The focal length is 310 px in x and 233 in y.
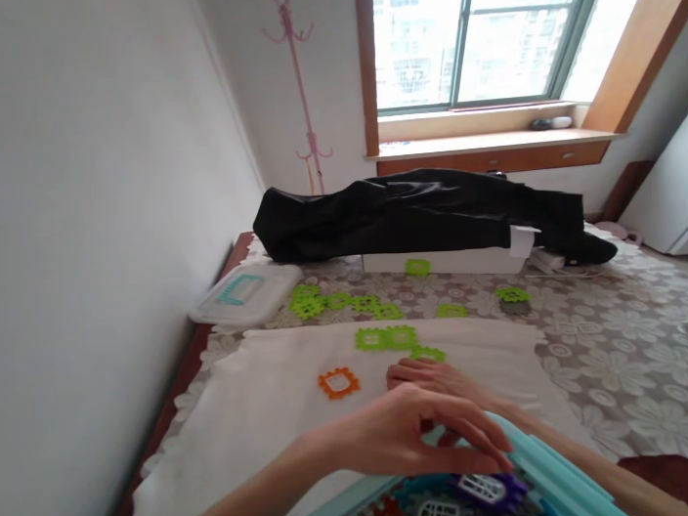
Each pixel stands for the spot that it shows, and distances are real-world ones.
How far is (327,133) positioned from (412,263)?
1.225m

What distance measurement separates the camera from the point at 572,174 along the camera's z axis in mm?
1928

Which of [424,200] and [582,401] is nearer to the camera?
[582,401]

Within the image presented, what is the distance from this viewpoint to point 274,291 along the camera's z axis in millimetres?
685

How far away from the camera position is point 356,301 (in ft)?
2.050

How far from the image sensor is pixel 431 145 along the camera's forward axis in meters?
2.118

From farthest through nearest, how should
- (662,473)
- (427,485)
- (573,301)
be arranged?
(573,301)
(662,473)
(427,485)

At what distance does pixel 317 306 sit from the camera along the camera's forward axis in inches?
24.16

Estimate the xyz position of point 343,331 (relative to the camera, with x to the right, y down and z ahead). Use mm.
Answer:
(-1, 170, 525)

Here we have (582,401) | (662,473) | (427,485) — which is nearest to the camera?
(427,485)

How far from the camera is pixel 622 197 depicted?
227.3 centimetres

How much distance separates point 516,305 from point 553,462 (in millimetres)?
384

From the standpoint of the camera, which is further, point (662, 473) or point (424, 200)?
point (424, 200)

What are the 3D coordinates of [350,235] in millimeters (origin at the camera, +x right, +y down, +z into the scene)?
(15, -60, 652)

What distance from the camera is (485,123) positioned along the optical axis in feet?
6.923

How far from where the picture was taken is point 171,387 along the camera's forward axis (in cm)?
48.2

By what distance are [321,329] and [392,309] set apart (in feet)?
0.488

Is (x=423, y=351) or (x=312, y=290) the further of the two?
(x=312, y=290)

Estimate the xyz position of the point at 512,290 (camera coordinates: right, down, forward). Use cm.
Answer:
(34.2, 8.9, 61.0)

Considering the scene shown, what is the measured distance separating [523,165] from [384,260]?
1.824 m

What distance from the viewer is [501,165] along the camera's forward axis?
1.989 metres

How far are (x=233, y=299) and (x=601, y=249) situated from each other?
2.674 ft

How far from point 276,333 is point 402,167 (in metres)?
1.752
